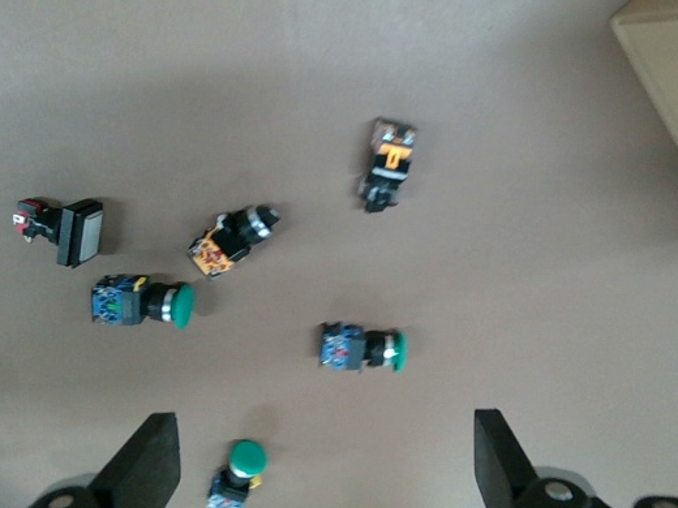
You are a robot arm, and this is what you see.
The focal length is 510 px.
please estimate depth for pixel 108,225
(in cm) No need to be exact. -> 43 centimetres.
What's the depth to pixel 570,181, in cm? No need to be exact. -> Looks like 44 centimetres.
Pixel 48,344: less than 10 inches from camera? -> nope
